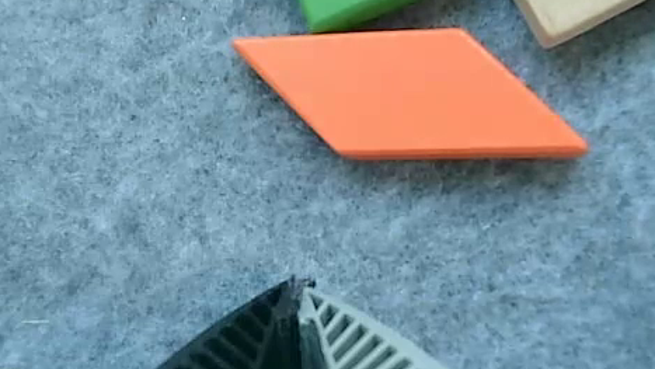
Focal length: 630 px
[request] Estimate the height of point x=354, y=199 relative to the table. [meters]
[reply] 0.000 m.
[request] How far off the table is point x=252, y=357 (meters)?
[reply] 0.027 m.
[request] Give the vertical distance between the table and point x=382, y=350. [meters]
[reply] 0.029 m.
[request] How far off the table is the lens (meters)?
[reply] 0.134 m.
